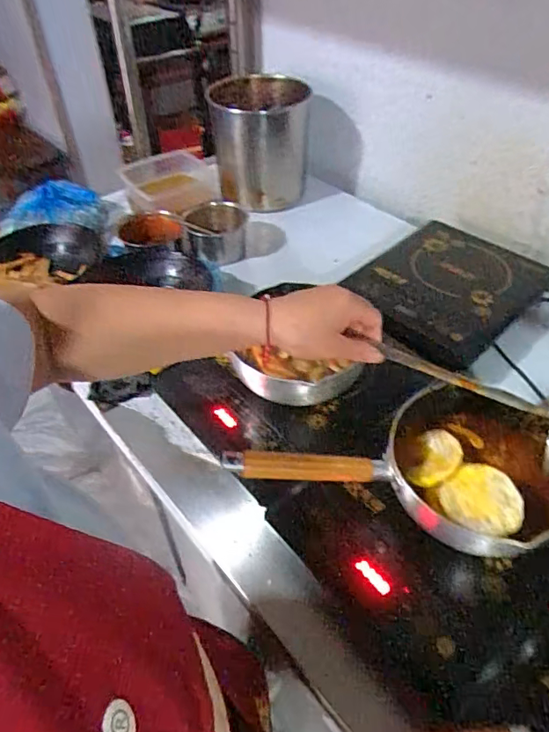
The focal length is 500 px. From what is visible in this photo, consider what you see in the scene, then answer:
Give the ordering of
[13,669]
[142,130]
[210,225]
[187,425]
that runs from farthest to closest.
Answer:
1. [142,130]
2. [210,225]
3. [187,425]
4. [13,669]

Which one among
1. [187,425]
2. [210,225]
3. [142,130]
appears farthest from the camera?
[142,130]

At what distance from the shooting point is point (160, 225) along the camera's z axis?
3.601ft

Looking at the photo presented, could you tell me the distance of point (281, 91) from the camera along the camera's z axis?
1421mm

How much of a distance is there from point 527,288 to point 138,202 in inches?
32.48

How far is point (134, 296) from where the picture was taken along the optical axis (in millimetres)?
412

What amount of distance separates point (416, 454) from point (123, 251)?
2.330 ft

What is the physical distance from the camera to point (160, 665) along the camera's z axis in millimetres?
280

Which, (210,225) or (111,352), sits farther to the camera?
(210,225)

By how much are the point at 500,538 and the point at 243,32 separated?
227.4 centimetres

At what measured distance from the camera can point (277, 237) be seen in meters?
1.141

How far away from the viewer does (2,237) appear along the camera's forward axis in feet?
3.456

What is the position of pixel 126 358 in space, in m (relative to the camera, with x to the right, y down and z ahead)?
(-0.126, -0.006, 0.424)

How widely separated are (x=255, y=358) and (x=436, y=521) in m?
0.296

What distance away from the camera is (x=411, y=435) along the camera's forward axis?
0.622 meters

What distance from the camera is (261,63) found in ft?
6.968

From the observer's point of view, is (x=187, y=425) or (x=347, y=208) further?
(x=347, y=208)

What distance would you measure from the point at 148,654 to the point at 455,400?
0.454 m

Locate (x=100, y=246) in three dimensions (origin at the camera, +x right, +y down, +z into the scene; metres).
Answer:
(-0.356, -0.245, 1.023)

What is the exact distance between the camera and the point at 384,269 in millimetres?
930

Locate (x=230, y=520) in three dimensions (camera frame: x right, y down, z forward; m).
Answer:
(-0.059, 0.206, 0.664)

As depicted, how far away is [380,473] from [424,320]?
14.62 inches

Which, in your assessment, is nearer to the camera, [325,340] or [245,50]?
[325,340]
